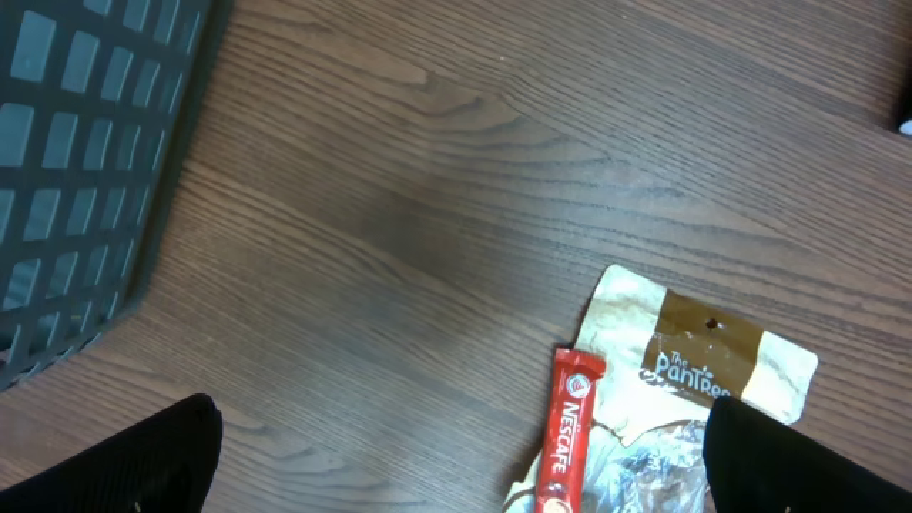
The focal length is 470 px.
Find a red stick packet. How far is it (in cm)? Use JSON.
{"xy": [577, 365], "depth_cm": 30.7}
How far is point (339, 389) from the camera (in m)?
0.342
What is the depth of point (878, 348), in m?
0.309
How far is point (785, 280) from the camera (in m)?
0.308
